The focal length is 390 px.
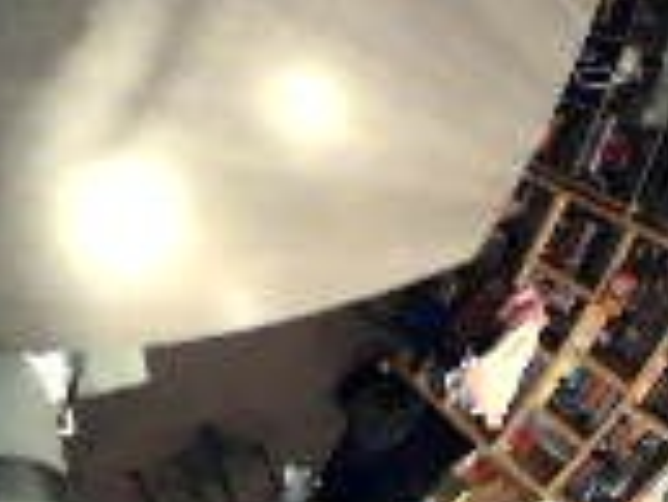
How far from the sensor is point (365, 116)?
300 millimetres

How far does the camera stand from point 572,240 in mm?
1829

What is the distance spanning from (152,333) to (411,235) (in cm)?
27.4

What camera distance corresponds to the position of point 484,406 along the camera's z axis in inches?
51.84

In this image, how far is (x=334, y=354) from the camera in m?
2.016

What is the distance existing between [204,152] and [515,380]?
1485 millimetres

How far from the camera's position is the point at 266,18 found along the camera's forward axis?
21.1 centimetres

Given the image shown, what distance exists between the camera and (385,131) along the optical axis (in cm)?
32.2

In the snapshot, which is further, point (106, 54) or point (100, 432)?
point (100, 432)

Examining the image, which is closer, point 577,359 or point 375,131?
point 375,131

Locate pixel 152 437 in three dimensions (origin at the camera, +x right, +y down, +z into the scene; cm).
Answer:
(-79.0, 85.2, 164.5)

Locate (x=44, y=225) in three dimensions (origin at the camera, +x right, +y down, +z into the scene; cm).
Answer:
(-17.9, -0.4, 21.5)

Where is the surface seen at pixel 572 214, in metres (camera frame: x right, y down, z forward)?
(1.228, -0.127, 1.808)

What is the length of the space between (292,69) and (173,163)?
0.328 feet

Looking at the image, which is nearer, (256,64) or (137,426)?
(256,64)

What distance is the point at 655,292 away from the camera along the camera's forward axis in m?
1.537

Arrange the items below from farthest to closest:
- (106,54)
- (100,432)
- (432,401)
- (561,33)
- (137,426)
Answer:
(432,401)
(137,426)
(100,432)
(561,33)
(106,54)

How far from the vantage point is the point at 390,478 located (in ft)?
7.748

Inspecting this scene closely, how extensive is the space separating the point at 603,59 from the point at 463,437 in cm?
223.5

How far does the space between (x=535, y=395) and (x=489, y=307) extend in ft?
2.607

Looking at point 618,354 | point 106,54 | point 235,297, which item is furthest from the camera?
point 618,354

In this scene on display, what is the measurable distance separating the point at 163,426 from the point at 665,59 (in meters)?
2.912

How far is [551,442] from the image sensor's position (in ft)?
6.633
